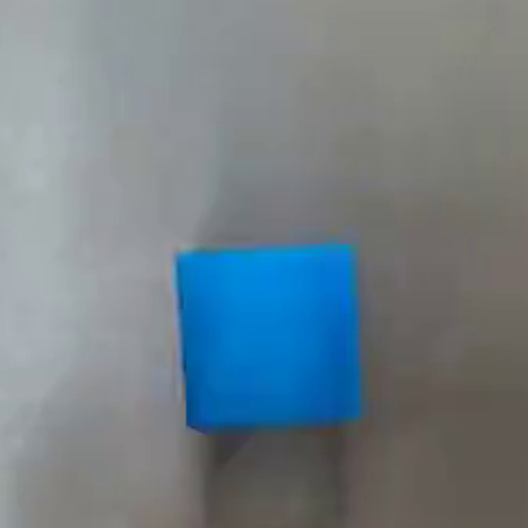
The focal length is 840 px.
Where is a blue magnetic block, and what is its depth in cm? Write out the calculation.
Location: (269, 312)
Edge pixels: (265, 249), (273, 424)
Apparent span = sqrt((273 - 265)^2 + (424 - 249)^2) = 175 px
Real span ≈ 3.4 cm
Depth = focal length * real span / apparent span = 840 * 3.4 / 175 = 16.3 cm
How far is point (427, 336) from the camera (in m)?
0.200
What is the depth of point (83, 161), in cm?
18.7
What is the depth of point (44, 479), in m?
0.195
